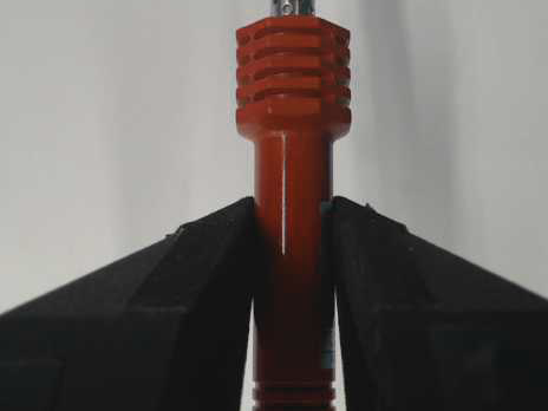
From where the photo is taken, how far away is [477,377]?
2.83 inches

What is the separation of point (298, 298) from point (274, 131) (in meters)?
0.033

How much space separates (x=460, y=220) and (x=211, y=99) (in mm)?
84

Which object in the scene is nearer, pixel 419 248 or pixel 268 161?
pixel 419 248

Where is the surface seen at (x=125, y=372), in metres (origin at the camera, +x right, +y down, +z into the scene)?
(-0.014, 0.016, 0.072)

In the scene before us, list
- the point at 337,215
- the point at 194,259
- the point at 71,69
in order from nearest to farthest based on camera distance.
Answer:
1. the point at 194,259
2. the point at 337,215
3. the point at 71,69

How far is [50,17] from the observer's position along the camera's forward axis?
211mm

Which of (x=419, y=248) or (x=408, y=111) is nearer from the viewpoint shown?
(x=419, y=248)

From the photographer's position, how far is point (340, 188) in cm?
22.8

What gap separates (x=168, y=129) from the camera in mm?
219

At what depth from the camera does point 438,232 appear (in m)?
0.234

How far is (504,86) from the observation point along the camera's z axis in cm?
23.2

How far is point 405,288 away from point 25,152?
151mm

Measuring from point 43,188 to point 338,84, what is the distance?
0.331ft

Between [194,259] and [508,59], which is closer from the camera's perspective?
[194,259]

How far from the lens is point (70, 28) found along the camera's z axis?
21.3cm

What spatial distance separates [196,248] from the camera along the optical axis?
0.112m

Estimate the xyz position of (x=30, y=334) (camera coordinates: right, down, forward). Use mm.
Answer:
(-24, 13, 78)

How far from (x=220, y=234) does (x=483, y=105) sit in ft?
0.449

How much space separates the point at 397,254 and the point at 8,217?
0.467 ft

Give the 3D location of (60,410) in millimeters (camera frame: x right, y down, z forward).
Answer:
(-19, 18, 69)

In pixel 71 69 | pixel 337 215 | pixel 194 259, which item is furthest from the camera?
pixel 71 69

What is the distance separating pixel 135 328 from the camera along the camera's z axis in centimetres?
7.8
